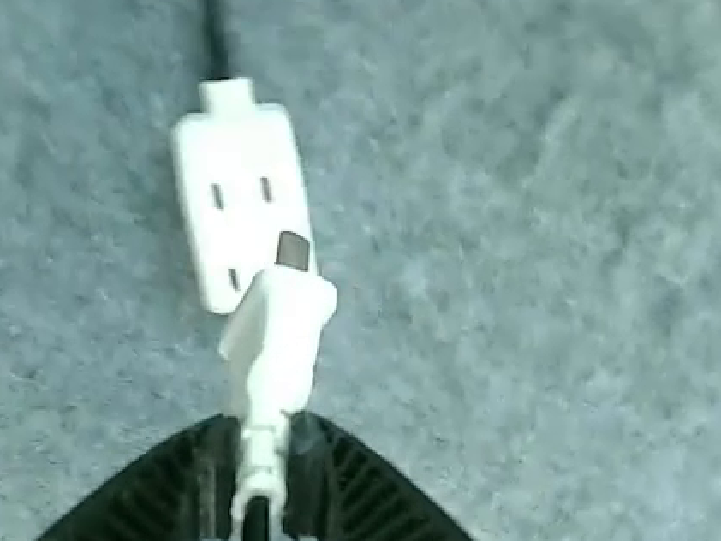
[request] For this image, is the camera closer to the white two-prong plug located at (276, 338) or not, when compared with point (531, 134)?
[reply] Yes.
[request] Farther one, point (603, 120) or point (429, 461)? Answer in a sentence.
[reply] Between point (603, 120) and point (429, 461), the object deeper in the scene is point (429, 461).
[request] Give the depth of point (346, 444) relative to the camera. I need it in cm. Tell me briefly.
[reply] The camera sees point (346, 444) at a depth of 11 cm.
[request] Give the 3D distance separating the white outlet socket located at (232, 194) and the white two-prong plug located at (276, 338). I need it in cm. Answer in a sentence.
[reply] The distance of the white outlet socket located at (232, 194) from the white two-prong plug located at (276, 338) is about 7 cm.
